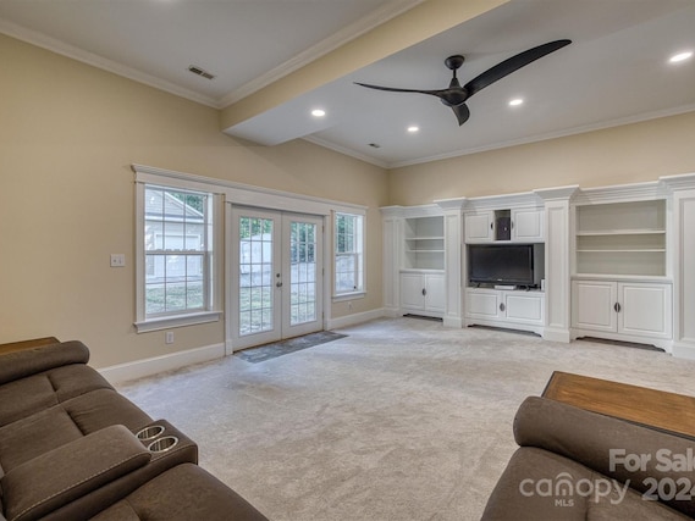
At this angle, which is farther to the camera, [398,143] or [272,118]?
[398,143]

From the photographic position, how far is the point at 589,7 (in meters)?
2.28

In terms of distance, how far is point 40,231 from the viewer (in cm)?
303

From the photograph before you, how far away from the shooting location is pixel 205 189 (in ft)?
13.6

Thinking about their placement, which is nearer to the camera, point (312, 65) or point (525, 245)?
point (312, 65)

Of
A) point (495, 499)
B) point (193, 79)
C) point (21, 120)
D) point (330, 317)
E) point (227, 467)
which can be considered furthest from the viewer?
point (330, 317)

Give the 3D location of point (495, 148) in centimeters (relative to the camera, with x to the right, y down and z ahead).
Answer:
(254, -194, 596)

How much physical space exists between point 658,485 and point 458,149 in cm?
586

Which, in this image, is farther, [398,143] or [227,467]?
[398,143]

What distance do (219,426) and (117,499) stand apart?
1596mm

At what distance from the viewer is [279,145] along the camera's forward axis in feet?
16.5

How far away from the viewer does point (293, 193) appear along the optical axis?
17.1 ft

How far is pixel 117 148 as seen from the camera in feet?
11.4

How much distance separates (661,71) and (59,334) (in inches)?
255

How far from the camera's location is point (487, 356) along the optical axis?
427 cm

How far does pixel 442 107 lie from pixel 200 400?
167 inches

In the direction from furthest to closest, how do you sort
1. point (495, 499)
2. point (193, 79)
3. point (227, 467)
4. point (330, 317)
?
point (330, 317), point (193, 79), point (227, 467), point (495, 499)

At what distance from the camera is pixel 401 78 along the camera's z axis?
333cm

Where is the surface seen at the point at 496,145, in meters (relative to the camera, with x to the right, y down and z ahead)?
(2.54, -1.96, 5.91)

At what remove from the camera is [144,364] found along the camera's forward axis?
3653 millimetres

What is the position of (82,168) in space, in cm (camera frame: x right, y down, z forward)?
(-253, -87, 326)

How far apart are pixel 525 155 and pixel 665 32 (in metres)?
2.78

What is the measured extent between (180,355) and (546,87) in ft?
16.8
